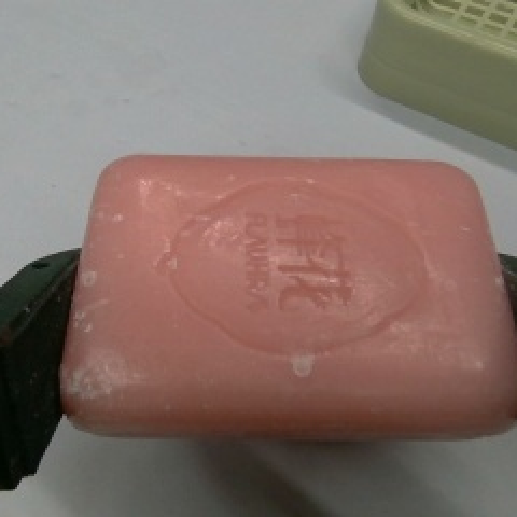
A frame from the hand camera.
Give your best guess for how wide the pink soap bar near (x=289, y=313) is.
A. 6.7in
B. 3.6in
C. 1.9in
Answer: C. 1.9in
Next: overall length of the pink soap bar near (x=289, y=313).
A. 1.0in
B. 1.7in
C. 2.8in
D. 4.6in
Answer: C. 2.8in
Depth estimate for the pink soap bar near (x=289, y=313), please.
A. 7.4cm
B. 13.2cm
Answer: A. 7.4cm
